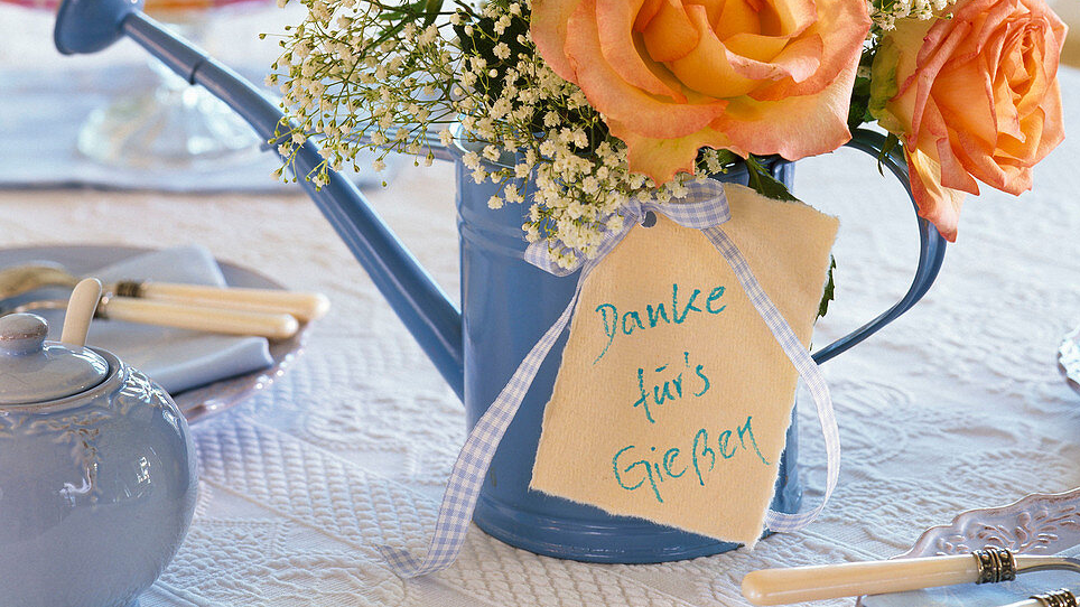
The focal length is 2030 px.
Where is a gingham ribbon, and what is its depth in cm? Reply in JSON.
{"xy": [513, 393], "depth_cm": 57.7}
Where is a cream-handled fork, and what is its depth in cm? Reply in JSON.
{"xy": [176, 315], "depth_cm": 67.9}
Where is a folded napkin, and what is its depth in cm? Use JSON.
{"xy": [174, 344], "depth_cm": 68.0}
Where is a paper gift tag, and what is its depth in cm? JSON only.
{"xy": [685, 371], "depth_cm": 56.8}
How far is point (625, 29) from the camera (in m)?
0.52
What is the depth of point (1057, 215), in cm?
85.0
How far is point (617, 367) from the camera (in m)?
0.57
